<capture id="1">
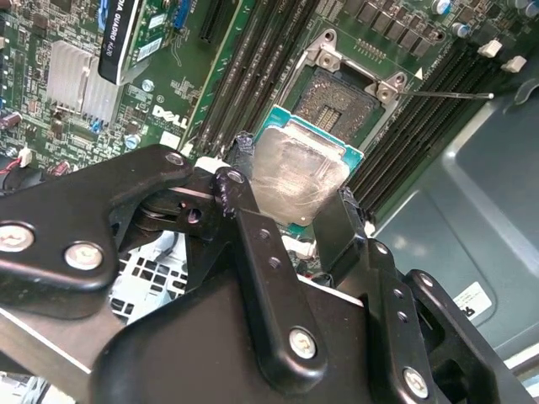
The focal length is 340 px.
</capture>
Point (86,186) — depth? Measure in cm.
Approximately 7.5 centimeters.
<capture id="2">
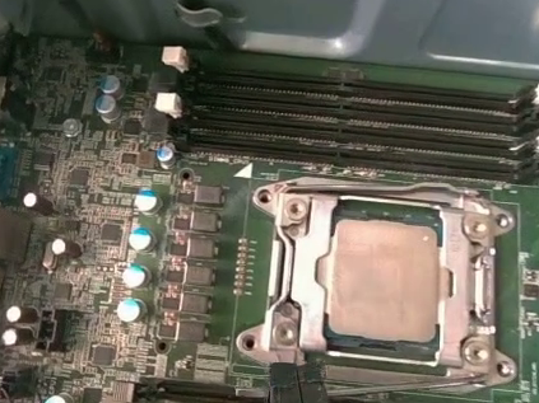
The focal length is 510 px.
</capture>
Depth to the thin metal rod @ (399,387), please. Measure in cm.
18.4 centimeters or so.
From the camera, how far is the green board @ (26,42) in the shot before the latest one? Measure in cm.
Approximately 21.3 centimeters.
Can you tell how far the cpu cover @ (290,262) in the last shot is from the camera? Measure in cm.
The cpu cover @ (290,262) in the last shot sits about 19.0 centimeters away.
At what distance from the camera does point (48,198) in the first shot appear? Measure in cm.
Approximately 6.7 centimeters.
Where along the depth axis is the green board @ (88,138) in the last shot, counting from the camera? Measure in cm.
20.5 centimeters, roughly.
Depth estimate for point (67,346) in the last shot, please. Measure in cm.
The depth is 18.7 centimeters.
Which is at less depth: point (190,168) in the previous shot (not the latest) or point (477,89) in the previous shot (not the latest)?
Point (190,168) in the previous shot (not the latest) is closer to the camera.
